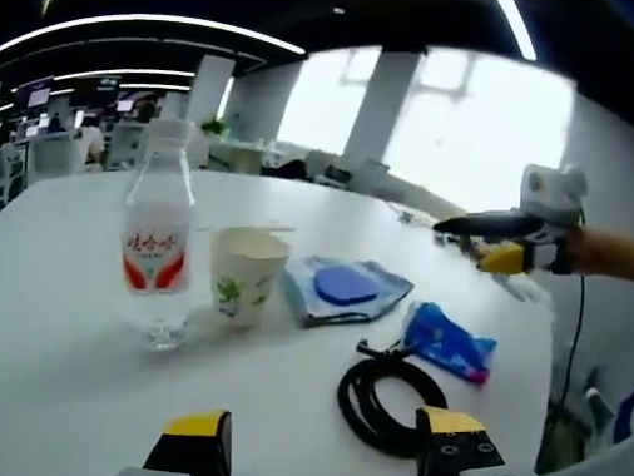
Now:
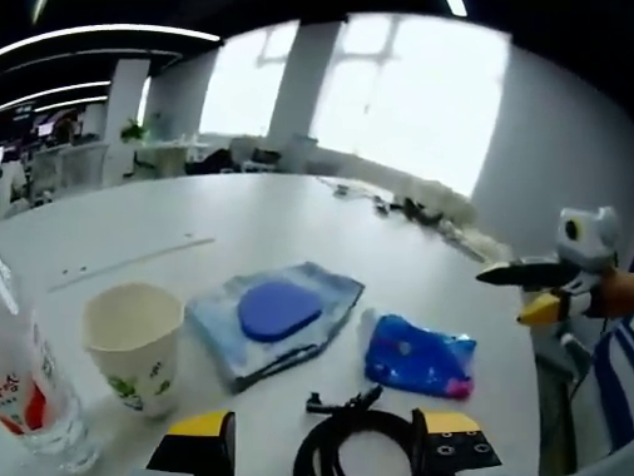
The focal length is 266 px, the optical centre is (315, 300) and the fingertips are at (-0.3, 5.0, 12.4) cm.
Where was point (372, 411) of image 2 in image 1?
[405, 362]
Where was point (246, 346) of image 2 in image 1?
[317, 300]
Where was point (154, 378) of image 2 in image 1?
[257, 289]
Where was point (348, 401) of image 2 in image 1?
[389, 349]
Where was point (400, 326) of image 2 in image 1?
[437, 315]
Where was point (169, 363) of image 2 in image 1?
[272, 282]
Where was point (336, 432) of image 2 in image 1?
[374, 372]
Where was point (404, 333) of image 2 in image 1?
[439, 322]
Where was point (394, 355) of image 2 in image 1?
[428, 336]
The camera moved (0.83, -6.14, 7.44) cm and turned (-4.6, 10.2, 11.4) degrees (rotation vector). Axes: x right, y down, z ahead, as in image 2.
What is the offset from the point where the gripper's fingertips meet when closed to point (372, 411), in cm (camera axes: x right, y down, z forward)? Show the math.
Same point in image 1: (405, 362)
Lens distortion: small
Without the rotation = (405, 362) rotated by (4.6, -10.2, -11.4) degrees = (362, 324)
Shift in y = 324 - 411 = -87 px
Pixels from centre = 324 - 300 = 24 px
Depth = (focal length · move down - pixels from centre · move ahead) / shift = (266 · (-6.14) - 24 · 7.44) / (-87) = (-1633.24 - 178.56) / (-87) = -1811.8 / (-87) = 20.8 cm
Right of the camera ≈ 4.9 cm
Down from the camera ≈ 9.4 cm
From the fingertips = (right, down, depth) - fingertips = (4.9, 9.4, 20.8) - (-0.3, 5.0, 12.4) = (5.2, 4.4, 8.4) cm
Is that point where the fingertips would close? no
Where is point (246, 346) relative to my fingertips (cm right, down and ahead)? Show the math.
Same point in image 1: (317, 300)
Lens distortion: small
Without the rotation = (317, 300) rotated by (4.6, -10.2, -11.4) degrees = (267, 283)
Shift in y = 283 - 346 = -63 px
Pixels from centre = 283 - 300 = -17 px
Depth = (focal length · move down - pixels from centre · move ahead) / shift = (266 · (-6.14) - (-17) · 7.44) / (-63) = (-1633.24 - (-126.48)) / (-63) = -1506.76 / (-63) = 23.9 cm
Right of the camera ≈ -6.4 cm
Down from the camera ≈ 4.2 cm
From the fingertips = (right, down, depth) - fingertips = (-6.4, 4.2, 23.9) - (-0.3, 5.0, 12.4) = (-6.1, -0.8, 11.5) cm
Is that point where the fingertips would close? no
